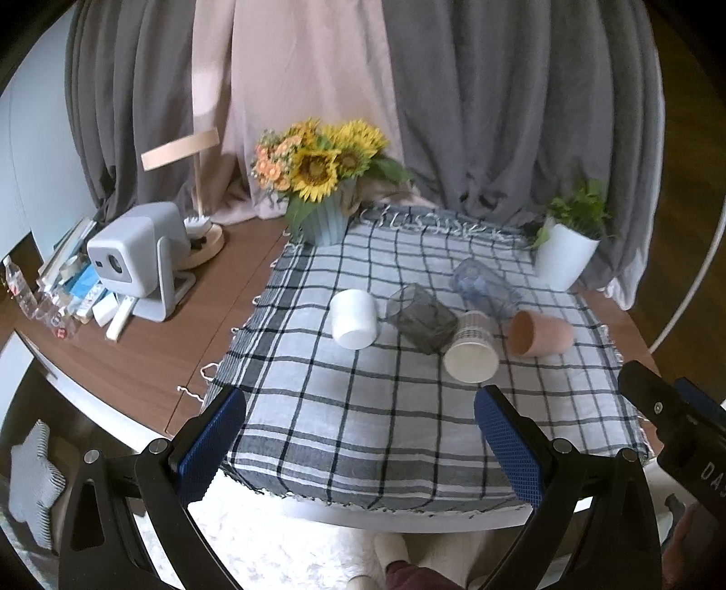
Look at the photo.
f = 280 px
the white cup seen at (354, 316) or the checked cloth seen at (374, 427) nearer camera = checked cloth
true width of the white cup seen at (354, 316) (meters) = 0.062
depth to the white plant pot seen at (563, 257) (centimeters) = 47.1
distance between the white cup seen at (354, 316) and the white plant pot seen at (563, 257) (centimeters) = 46.7
